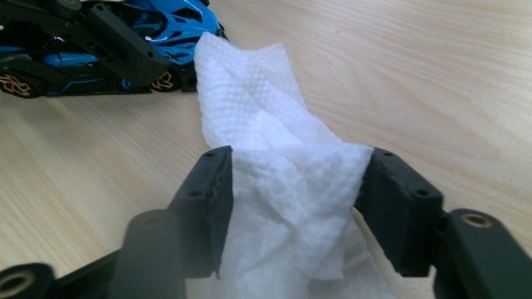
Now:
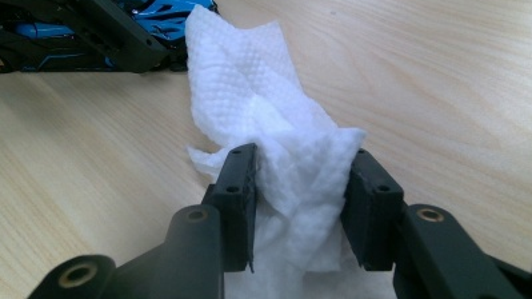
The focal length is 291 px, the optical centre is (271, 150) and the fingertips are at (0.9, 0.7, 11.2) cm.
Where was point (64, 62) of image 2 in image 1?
[85, 86]
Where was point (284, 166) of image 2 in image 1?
[291, 177]
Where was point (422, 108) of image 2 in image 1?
[423, 122]
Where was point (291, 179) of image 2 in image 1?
[298, 190]
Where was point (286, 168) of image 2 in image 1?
[293, 180]
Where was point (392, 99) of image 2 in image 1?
[395, 114]
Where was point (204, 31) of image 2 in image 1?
[211, 56]
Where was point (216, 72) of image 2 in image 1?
[223, 92]
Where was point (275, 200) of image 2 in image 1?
[283, 209]
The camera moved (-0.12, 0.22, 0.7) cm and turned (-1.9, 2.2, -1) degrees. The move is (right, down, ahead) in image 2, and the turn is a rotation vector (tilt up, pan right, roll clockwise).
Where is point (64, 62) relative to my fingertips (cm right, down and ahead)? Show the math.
Same point in image 1: (85, 86)
Lens distortion: small
With the camera's turn undone = (85, 86) rotated by (1.9, -2.2, 1) degrees = (69, 71)
Shift in y = 71 - 62 = 9 px, too small to triangulate
Depth by eye ≈ 15.5 cm
Right of the camera ≈ -11.2 cm
Down from the camera ≈ -4.8 cm
From the fingertips = (right, down, depth) - fingertips = (-11.2, -4.8, 15.5) - (0.9, 0.7, 11.2) = (-12.1, -5.5, 4.3) cm
Would the fingertips close on that exact spot? no
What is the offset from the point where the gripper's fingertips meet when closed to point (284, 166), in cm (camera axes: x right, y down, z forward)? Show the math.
Same point in image 1: (291, 177)
Lens distortion: small
With the camera's turn undone = (291, 177) rotated by (1.9, -2.2, 1) degrees = (279, 167)
Shift in x = 279 - 284 = -5 px, too small to triangulate
Depth by eye ≈ 8.9 cm
Right of the camera = (x - centre x) · depth / focal length = (284 - 271) · 8.9 / 291 = 0.4 cm
Down from the camera = (y - centre y) · depth / focal length = (166 - 150) · 8.9 / 291 = 0.5 cm
From the fingertips = (right, down, depth) - fingertips = (0.4, 0.5, 8.9) - (0.9, 0.7, 11.2) = (-0.5, -0.2, -2.3) cm
Would the fingertips close on that exact spot? yes
